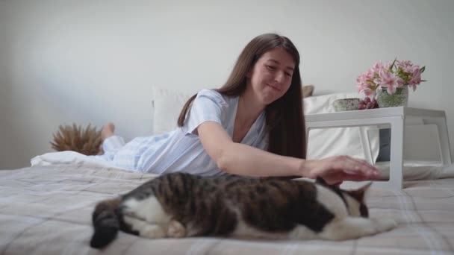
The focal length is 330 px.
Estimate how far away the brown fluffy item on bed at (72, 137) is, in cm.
224.4
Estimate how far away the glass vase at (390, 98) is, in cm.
134.1
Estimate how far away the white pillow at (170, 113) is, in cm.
213.3
